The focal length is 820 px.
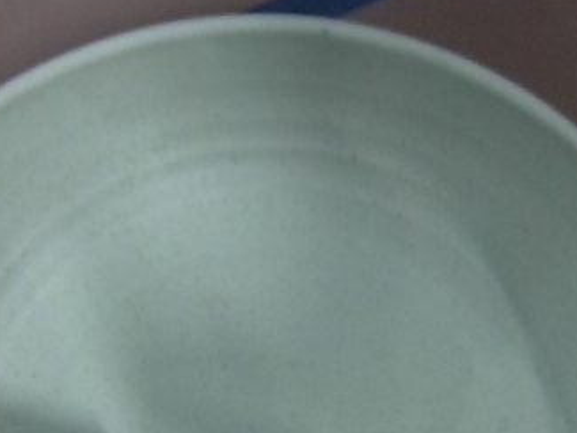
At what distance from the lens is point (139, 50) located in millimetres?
164

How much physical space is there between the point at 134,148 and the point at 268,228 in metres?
0.034

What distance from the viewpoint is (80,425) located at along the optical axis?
7.25 inches

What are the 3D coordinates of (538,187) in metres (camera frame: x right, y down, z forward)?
(0.052, -0.006, 0.169)

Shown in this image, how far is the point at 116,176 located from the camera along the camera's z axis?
0.594 ft

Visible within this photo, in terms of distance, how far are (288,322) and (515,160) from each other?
6.1 centimetres

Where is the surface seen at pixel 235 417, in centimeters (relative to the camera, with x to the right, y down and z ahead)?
(-1.2, 4.6, 18.4)

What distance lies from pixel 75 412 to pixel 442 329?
8.5cm

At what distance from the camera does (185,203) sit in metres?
0.184

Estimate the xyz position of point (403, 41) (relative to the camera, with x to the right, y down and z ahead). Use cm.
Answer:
(2.2, -3.3, 16.0)

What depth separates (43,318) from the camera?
0.184 metres

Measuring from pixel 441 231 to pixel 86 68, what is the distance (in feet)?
0.267

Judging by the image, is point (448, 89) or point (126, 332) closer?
point (448, 89)

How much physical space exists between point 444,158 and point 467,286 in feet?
0.097

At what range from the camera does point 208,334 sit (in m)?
0.184

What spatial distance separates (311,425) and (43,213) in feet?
0.246

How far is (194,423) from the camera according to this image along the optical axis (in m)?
0.184

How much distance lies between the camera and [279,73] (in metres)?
0.170

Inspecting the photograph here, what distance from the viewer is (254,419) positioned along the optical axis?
7.24 inches
